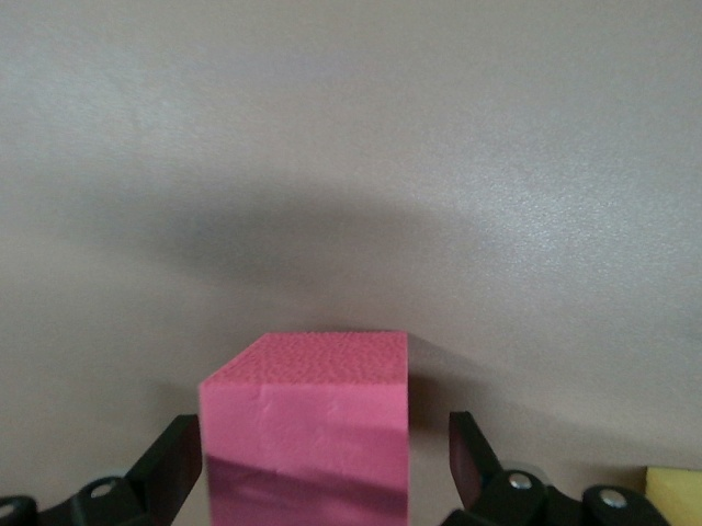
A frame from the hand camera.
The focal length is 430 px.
Query: I want to know how far the point at (399, 470) is from the camera.
Result: ~11.1 cm
Query: is the point at (333, 285) behind the point at (217, 473) depth-wise
Reply YES or NO.
Result: YES
Query: The point at (217, 118) is how far from the point at (145, 380)?
Result: ~11.7 cm
Query: Tell me which of the point at (280, 419) and the point at (145, 380) is more distant from the lens.
Result: the point at (145, 380)
Query: How much is the distance from the point at (399, 470) to the point at (412, 175)?
Result: ~10.3 cm
Query: What's the depth of the point at (217, 118) in this frame?
Result: ~17.0 cm
